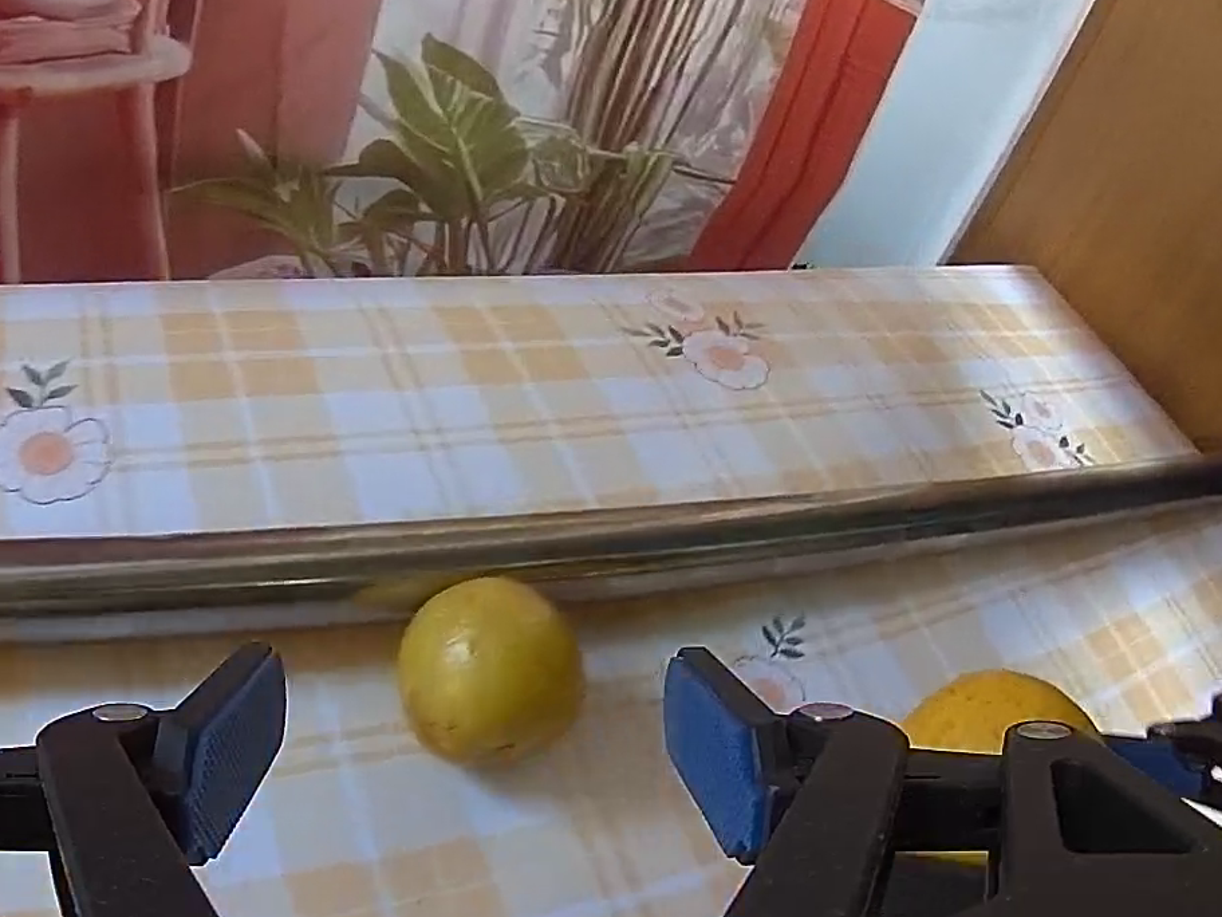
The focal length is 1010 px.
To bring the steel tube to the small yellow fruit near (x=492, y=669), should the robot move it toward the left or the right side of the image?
right
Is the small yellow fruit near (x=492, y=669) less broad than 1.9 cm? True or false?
false
